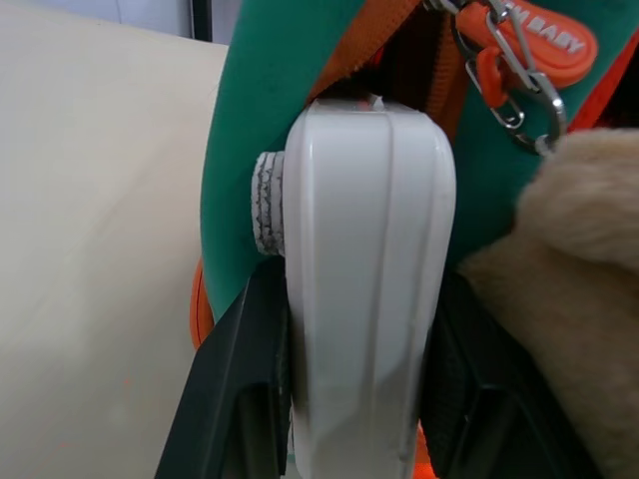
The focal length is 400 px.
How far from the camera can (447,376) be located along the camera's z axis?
0.208ft

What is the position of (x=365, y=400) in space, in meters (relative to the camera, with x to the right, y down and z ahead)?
(0.008, 0.029, 0.072)

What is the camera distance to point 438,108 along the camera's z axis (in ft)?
0.252

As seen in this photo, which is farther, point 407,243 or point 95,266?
point 95,266

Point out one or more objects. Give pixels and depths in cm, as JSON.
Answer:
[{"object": "white box", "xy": [364, 180], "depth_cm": 6.2}]

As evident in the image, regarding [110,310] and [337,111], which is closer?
[337,111]

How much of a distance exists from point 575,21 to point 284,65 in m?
0.052

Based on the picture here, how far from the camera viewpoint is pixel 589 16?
0.068 m

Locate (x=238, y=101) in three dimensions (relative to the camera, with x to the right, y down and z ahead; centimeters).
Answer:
(-1.5, -2.7, 7.5)

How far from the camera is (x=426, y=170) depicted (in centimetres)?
6.2

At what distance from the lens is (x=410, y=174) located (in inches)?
2.43

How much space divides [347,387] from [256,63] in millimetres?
61

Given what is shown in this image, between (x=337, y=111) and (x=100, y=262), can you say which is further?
(x=100, y=262)

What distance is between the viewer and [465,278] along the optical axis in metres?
0.079

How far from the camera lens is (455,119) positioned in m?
0.075

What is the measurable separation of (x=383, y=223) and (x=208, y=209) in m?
0.043

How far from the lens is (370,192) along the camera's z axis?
62 millimetres
